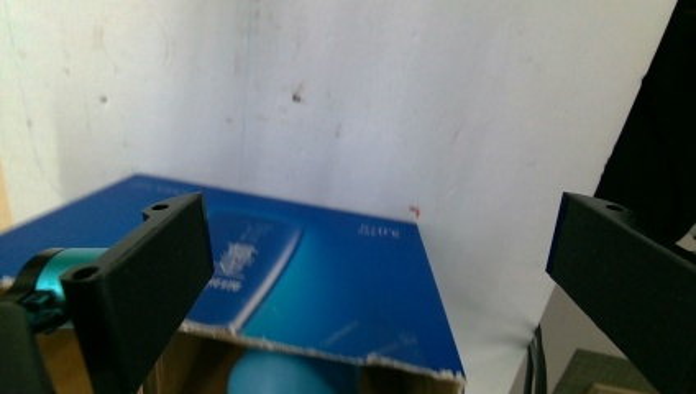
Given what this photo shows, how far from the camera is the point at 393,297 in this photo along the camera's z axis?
202 mm

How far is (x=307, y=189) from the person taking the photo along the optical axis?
305 mm

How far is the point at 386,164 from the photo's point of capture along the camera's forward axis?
29.6 cm

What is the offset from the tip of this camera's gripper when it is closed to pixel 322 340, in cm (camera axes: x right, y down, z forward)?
(-2.1, 6.3, 4.9)

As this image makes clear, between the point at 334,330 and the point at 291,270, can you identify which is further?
the point at 291,270

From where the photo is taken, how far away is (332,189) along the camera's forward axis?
0.998 ft

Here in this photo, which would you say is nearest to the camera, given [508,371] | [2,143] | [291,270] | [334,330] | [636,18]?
[334,330]

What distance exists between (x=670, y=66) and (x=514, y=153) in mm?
124

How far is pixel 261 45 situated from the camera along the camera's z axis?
266 millimetres

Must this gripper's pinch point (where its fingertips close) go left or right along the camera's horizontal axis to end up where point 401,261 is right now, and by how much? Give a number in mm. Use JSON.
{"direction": "right", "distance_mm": 26}

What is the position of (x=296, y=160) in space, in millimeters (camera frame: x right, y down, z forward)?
(-43, -31, 296)

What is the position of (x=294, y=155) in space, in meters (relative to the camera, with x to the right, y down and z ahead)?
(-0.044, -0.035, 0.295)

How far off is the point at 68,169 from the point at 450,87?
0.328 m

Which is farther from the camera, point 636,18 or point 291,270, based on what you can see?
point 636,18

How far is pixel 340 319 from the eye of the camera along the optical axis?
0.177 meters

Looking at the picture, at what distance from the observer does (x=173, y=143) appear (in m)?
0.295

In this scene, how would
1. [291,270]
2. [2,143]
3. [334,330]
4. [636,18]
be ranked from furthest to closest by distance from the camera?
[2,143]
[636,18]
[291,270]
[334,330]

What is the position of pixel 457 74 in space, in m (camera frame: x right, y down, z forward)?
(0.082, -0.093, 0.269)

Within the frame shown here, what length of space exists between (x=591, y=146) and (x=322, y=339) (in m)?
0.264

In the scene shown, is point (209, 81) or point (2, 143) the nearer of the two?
point (209, 81)

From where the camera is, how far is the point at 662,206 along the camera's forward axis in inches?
11.84

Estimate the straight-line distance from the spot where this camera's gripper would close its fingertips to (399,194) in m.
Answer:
0.196

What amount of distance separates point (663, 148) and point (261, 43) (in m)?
0.327

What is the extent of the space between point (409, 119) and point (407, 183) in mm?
53

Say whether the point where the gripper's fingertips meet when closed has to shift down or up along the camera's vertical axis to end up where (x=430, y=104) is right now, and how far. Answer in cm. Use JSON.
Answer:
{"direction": "up", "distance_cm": 7.4}

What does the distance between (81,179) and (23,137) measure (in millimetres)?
54

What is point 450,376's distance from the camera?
0.156 meters
